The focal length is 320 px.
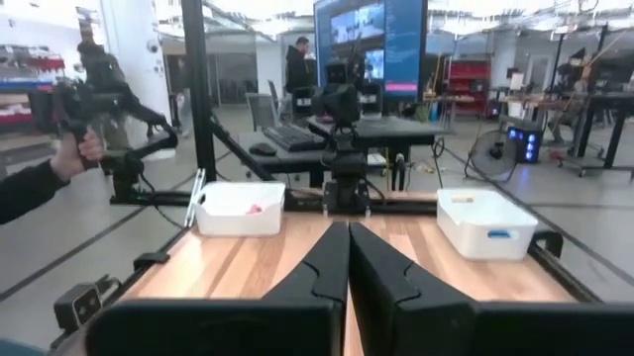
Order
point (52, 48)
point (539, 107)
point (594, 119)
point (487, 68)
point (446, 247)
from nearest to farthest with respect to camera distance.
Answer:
point (446, 247) → point (52, 48) → point (594, 119) → point (539, 107) → point (487, 68)

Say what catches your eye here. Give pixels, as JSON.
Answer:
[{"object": "white bin", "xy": [487, 222]}]

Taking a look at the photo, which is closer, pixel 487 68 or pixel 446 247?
pixel 446 247

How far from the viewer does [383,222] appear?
0.787 metres

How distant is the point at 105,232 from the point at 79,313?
2.452 meters

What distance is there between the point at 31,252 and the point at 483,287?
2.796 m

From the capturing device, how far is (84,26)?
3851 millimetres

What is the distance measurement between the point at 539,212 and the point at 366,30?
2679 millimetres

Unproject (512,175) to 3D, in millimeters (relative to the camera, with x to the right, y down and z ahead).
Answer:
(2382, -48, 3932)

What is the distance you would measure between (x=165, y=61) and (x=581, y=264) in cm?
422.7

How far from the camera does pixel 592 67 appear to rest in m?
3.792

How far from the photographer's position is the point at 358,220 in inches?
31.14

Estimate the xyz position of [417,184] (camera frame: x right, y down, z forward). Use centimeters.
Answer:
(105.7, 5.3, 342.7)

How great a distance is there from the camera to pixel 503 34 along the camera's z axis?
4550 mm

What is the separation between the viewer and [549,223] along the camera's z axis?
2.674 meters

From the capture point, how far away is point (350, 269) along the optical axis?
0.288 ft

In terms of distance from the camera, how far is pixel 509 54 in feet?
15.125

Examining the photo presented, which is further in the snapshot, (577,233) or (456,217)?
(577,233)
